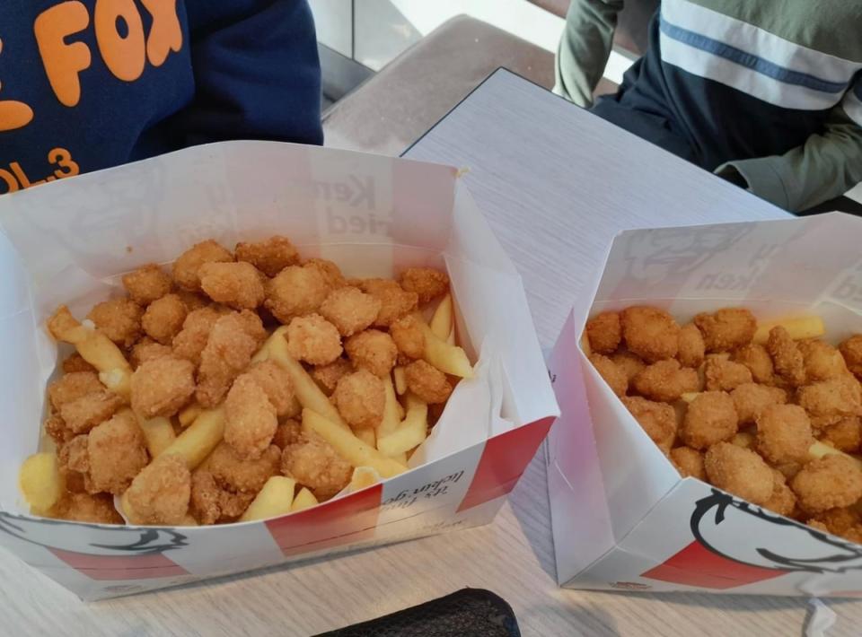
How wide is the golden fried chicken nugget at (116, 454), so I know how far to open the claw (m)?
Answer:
In reality, the golden fried chicken nugget at (116, 454) is 0.026 meters wide.
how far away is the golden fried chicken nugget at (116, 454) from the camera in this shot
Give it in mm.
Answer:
In camera coordinates, the golden fried chicken nugget at (116, 454) has a depth of 432 millimeters.
